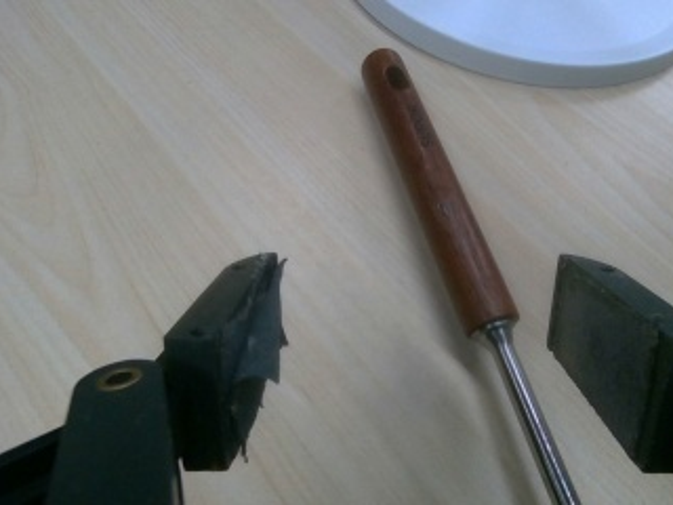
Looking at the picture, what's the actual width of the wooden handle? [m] Approximately 0.016 meters.
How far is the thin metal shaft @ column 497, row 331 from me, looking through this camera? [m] Approximately 0.131 meters.
